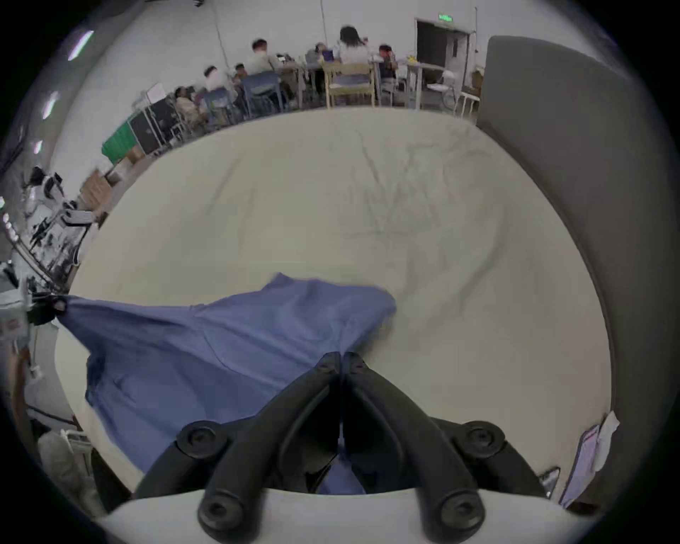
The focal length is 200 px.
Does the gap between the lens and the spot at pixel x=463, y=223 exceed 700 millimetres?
no
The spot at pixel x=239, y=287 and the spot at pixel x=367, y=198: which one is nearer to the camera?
the spot at pixel x=239, y=287
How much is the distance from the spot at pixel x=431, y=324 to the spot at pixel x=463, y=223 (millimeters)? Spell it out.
two hundred eight millimetres
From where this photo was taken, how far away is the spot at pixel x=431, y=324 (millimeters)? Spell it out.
two hundred thirty-three millimetres
